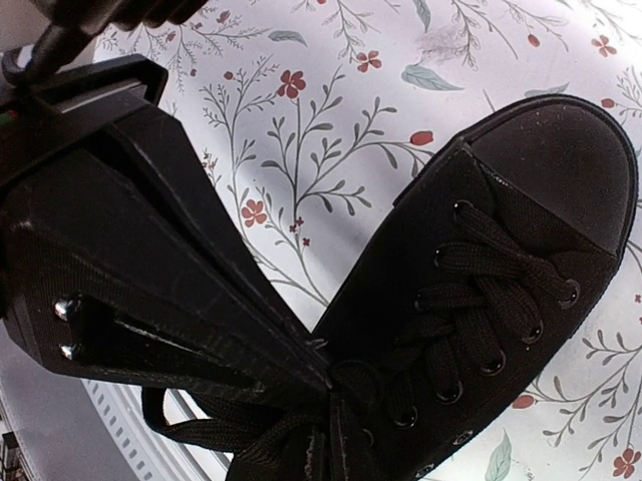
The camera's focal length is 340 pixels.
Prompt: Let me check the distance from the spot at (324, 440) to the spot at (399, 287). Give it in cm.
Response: 6.2

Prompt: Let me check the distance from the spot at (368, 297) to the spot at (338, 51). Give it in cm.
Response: 13.6

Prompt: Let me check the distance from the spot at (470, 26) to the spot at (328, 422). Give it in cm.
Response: 18.9

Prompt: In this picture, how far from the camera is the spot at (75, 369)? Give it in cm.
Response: 6.9

